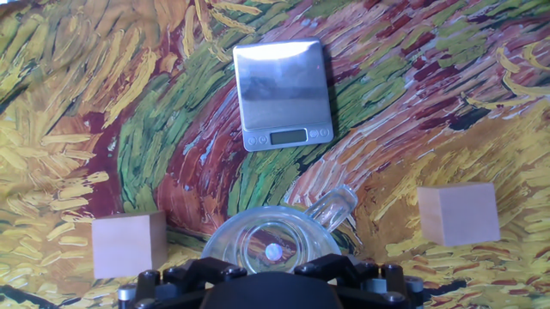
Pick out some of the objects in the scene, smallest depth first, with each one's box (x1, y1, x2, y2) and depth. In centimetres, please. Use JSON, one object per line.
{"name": "wooden cube", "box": [92, 211, 168, 279], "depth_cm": 39.4}
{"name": "wooden cube", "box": [418, 183, 500, 246], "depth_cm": 40.3}
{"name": "silver digital scale", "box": [234, 38, 333, 152], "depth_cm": 45.3}

